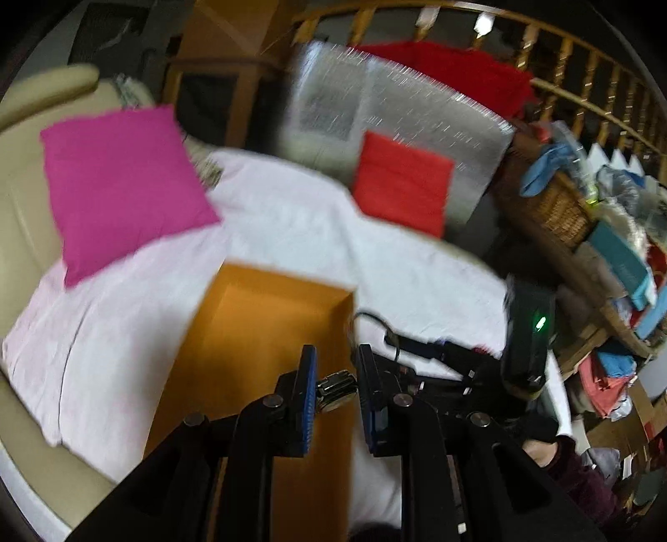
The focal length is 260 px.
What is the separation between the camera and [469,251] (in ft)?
4.044

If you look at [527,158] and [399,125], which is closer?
[527,158]

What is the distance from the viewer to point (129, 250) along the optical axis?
36.8cm

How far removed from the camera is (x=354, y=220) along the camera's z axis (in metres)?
0.710

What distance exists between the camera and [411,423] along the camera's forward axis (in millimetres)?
64

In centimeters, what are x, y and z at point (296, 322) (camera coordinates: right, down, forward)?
(-5.4, 5.4, 37.6)

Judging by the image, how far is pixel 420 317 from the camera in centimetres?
47.9

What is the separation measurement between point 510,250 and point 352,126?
1.004 metres

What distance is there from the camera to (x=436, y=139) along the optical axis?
0.910 meters

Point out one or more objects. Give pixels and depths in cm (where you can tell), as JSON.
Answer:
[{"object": "silver metal watch band", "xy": [337, 390]}, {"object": "white sheet", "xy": [291, 217], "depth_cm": 64.0}, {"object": "open orange box", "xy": [267, 333], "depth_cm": 34.7}, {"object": "pink cushion", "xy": [121, 183]}, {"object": "wicker basket", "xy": [554, 204]}, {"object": "red cushion", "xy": [402, 183], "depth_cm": 91.2}]

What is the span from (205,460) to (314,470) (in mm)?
242

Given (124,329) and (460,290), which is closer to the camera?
(124,329)

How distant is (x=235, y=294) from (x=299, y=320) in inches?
4.28

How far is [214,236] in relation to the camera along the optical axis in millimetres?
504

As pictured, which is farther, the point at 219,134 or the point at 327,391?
the point at 219,134

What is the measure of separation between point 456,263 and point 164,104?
1.264 m

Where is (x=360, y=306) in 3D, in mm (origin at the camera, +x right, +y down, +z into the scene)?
(50, 36, 457)

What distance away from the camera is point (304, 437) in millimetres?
67
